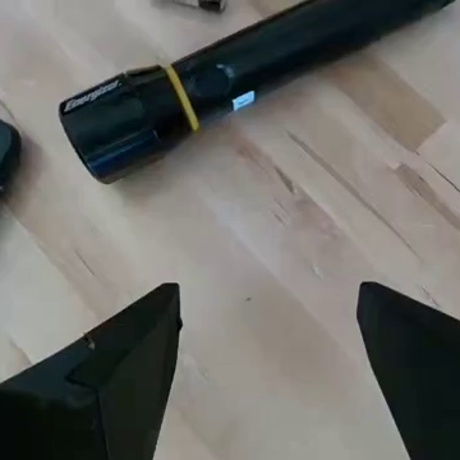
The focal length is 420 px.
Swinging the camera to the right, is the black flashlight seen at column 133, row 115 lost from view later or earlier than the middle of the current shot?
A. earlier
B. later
A. earlier
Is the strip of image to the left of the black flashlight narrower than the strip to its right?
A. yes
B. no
A. yes
